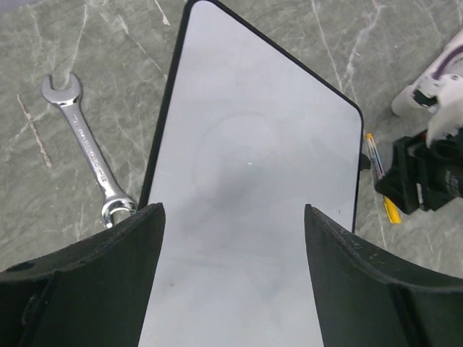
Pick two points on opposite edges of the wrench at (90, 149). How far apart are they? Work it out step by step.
True span ≈ 17.6 cm
Opposite edges: (62, 90), (120, 211)
Apparent span = √((120 - 62)² + (211 - 90)²) = 134 px
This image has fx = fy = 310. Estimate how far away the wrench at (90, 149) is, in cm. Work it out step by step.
Distance = focal length · true span / apparent span = 310 · 17.6 / 134 = 40.7 cm
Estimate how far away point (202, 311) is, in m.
0.258
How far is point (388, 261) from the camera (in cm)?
8.6
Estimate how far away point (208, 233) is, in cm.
26.5
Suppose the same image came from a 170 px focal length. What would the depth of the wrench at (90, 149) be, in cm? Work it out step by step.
Distance = focal length · true span / apparent span = 170 · 17.6 / 134 = 22.3 cm
